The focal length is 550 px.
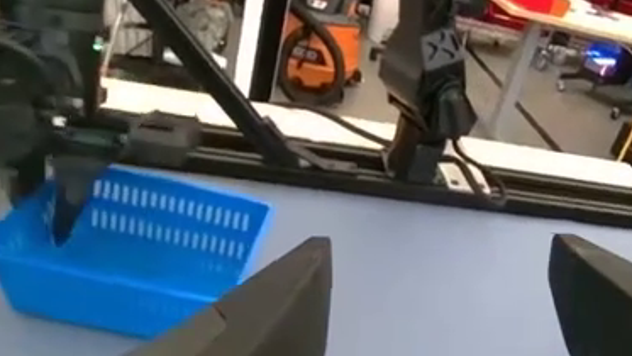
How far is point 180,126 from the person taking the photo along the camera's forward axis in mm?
372

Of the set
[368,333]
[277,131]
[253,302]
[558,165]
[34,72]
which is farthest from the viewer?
[558,165]

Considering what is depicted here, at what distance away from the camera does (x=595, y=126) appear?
3.211m

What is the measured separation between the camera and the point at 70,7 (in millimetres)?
324

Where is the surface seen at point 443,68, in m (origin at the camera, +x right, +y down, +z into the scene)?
(0.116, -0.099, 0.489)

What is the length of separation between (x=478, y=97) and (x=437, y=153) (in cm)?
278.9

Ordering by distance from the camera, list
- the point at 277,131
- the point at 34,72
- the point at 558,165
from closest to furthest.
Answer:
1. the point at 34,72
2. the point at 277,131
3. the point at 558,165

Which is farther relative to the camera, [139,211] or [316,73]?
[316,73]

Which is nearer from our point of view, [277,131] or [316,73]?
[277,131]

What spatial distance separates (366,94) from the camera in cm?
300.0

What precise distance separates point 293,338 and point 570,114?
363.3 cm

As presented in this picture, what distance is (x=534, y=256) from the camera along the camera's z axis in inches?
20.23

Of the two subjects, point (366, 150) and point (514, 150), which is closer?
point (366, 150)

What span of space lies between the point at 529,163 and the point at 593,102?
10.877ft

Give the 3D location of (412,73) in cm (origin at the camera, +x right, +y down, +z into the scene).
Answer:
(8.9, -9.5, 49.4)

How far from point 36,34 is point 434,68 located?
12.11 inches

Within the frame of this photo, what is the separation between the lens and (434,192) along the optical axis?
561 millimetres

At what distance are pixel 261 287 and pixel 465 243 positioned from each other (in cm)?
45.9

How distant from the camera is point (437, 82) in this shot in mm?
498

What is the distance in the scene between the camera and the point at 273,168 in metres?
0.534

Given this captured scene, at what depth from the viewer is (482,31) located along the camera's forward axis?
3.558 m

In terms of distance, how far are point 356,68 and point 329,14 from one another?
0.326 metres

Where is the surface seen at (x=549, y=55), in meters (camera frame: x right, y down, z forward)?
(1.693, -0.890, 3.790)
